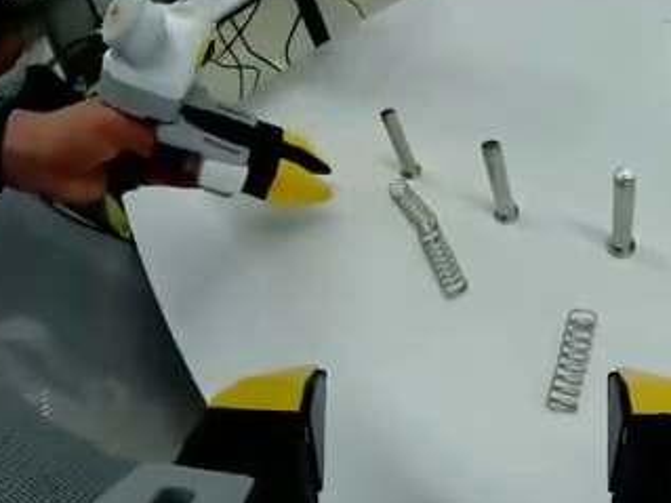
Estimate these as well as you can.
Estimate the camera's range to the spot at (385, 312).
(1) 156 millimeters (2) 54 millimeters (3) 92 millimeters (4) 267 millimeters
(4) 267 millimeters
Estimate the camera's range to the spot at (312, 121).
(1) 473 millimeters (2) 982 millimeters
(1) 473 millimeters
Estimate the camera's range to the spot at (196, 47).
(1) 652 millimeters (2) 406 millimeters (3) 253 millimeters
(3) 253 millimeters
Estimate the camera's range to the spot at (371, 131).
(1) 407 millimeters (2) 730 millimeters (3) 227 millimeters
(1) 407 millimeters
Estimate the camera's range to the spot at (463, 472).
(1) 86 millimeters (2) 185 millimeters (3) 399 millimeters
(2) 185 millimeters
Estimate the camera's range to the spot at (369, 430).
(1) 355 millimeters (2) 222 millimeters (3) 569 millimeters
(2) 222 millimeters
